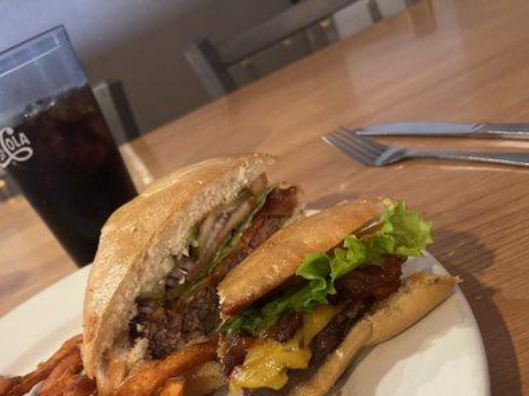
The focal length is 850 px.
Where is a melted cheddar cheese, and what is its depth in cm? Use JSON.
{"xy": [280, 355], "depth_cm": 32.9}
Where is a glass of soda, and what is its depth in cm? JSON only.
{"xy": [48, 135], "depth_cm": 45.6}
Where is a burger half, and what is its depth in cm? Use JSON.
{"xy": [174, 264], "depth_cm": 39.3}
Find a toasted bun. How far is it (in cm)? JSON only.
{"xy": [152, 250], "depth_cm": 38.1}
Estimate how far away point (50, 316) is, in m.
0.46
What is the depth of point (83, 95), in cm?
47.1
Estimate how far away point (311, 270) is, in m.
0.33
